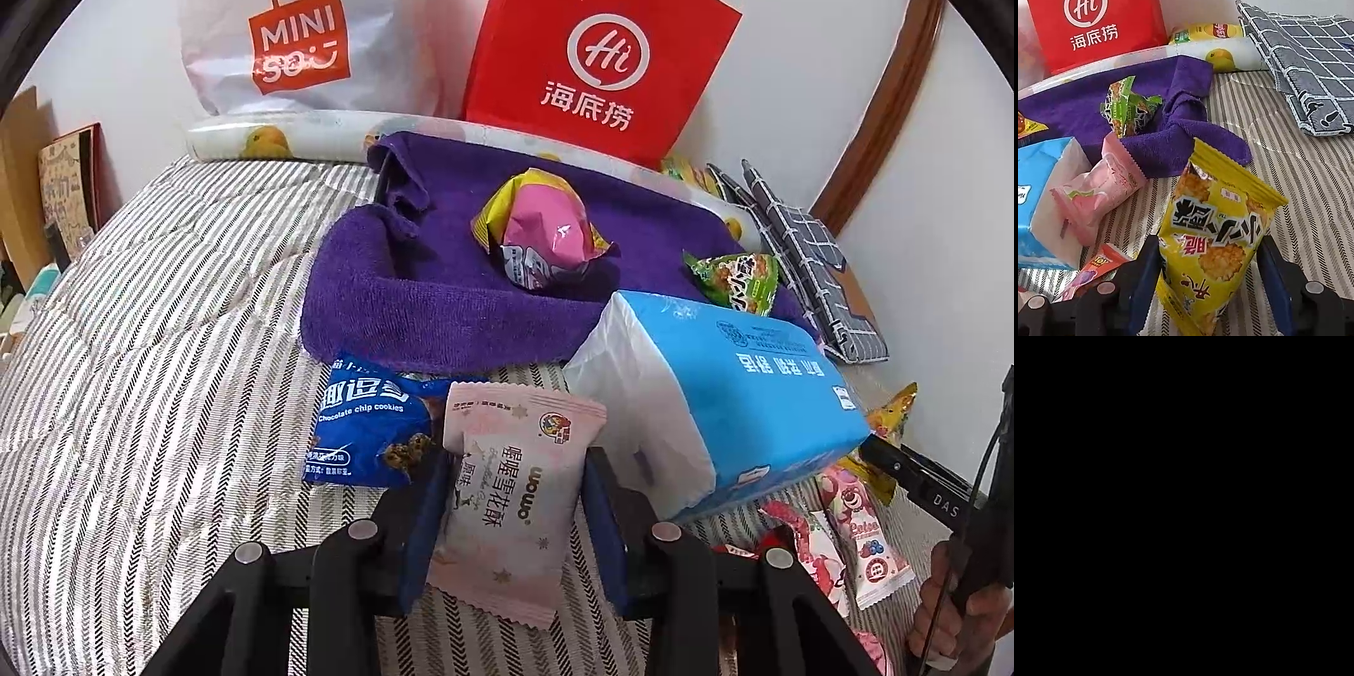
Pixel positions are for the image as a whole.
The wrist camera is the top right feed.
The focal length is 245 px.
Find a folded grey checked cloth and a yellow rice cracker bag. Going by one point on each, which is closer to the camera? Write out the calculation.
Folded grey checked cloth: pixel (1344, 67), depth ≈ 26.4 cm
Yellow rice cracker bag: pixel (1214, 241), depth ≈ 9.7 cm
Depths: 9.7 < 26.4
Closer: yellow rice cracker bag
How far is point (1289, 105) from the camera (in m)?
0.25
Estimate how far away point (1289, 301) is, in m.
0.07
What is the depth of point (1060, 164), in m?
0.14
